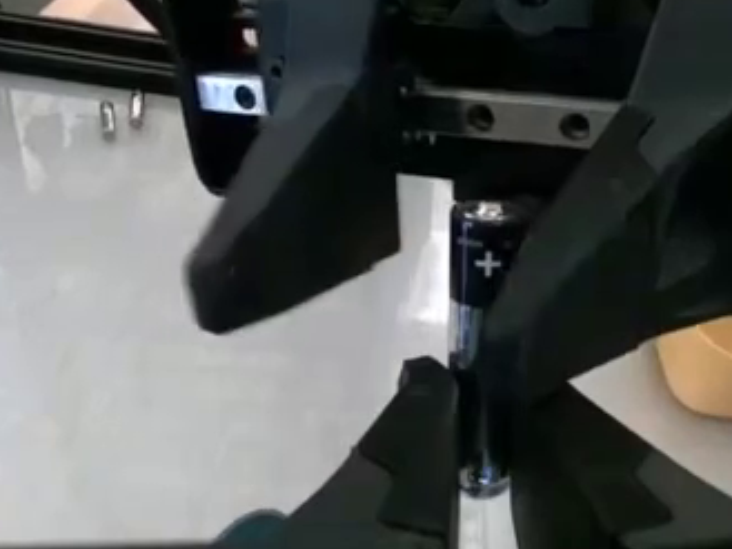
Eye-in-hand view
Operator: Estimate depth: the point at [21, 196]. Use metres.
Robot: Looks like 0.498 metres.
Operator: Between the point at [437, 176] and the dark battery @ [472, 274], which is nearer the lens?
Robot: The dark battery @ [472, 274], I think.
Operator: Is it the point at [345, 54] or the point at [107, 521] that's farther from the camera?
Robot: The point at [107, 521] is further.
Operator: Please determine whether the point at [116, 207] is closer to the camera than the point at [310, 112].
Robot: No.
Operator: Measure how far the dark battery @ [472, 274] and the point at [437, 176] are from each other. Use metres.
Robot: Best guess: 0.082 metres.
